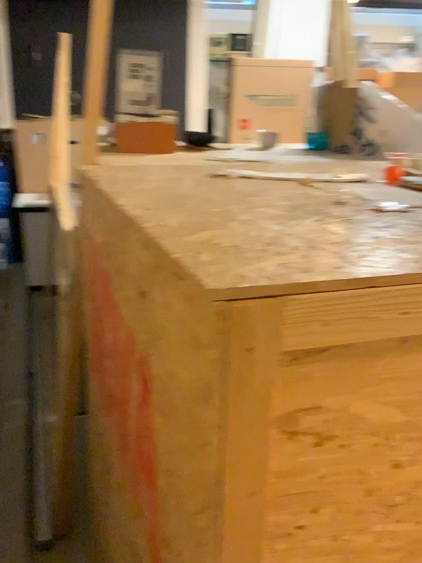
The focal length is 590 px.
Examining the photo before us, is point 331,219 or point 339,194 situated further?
point 339,194

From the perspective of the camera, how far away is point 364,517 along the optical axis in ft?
2.62

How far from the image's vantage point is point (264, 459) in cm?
70

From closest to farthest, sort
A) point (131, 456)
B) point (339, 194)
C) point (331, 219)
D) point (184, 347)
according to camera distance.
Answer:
point (184, 347) → point (331, 219) → point (131, 456) → point (339, 194)

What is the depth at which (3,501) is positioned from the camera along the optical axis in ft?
7.41

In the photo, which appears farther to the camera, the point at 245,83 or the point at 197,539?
the point at 245,83

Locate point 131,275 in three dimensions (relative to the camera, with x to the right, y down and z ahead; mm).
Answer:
(-126, -9, 937)

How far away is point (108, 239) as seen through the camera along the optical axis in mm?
1110

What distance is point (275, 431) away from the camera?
70 cm

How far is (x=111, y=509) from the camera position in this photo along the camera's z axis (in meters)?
1.33

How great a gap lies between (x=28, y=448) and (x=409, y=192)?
203cm

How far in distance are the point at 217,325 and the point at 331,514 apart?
0.34 m

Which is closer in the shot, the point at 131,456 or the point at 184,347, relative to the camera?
the point at 184,347

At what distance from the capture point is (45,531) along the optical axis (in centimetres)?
218

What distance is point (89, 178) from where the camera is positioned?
1.34 m

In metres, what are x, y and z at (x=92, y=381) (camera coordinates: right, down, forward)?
(-0.30, 0.25, 1.47)

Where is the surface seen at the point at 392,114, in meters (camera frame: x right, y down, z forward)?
(0.64, -0.59, 2.15)

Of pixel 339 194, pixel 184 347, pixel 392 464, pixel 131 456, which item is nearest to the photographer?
pixel 184 347

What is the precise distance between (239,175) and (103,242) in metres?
0.40

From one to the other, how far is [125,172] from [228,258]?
77 centimetres

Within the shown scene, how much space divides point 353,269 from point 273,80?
160 inches

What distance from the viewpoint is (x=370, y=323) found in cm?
68

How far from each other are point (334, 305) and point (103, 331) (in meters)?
0.71
